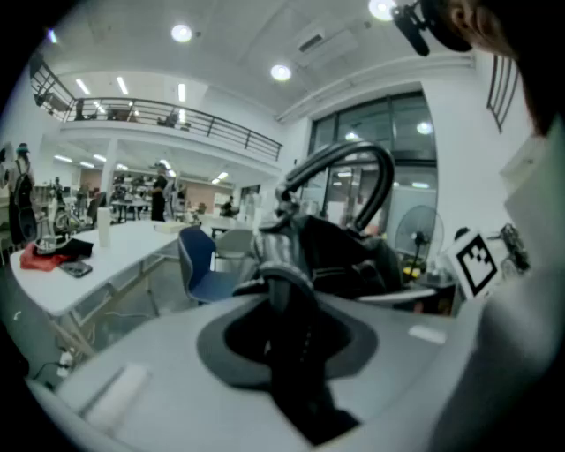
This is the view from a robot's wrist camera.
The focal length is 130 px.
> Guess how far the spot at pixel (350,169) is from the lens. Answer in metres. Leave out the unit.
2.853
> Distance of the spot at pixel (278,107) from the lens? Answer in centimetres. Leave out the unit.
372.7
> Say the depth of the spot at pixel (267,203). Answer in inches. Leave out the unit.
175.4
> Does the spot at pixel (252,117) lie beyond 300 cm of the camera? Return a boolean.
true
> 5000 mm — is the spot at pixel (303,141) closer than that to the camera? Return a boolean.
true
